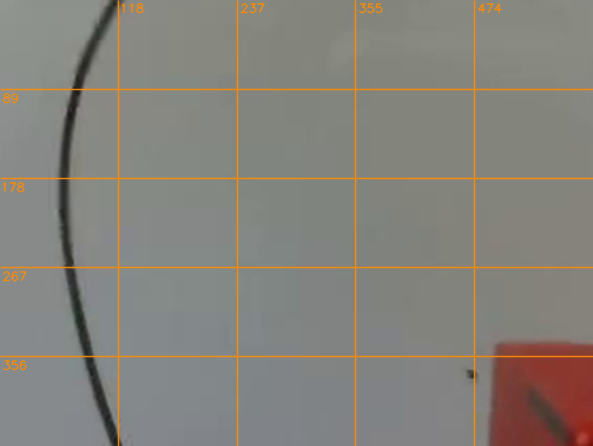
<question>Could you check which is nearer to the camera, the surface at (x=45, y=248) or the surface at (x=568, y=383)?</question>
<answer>surface at (x=568, y=383)</answer>
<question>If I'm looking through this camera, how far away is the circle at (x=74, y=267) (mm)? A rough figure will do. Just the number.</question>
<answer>184</answer>
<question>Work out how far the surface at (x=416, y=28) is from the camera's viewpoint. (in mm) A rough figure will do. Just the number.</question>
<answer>178</answer>
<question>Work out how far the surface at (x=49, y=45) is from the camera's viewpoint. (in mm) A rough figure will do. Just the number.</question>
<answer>181</answer>
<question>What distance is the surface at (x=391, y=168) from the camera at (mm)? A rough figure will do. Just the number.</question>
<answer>179</answer>
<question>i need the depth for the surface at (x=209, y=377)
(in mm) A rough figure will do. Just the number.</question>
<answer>184</answer>
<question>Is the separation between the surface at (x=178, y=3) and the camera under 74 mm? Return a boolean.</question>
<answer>false</answer>
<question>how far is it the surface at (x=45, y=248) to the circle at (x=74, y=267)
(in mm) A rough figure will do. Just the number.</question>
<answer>5</answer>
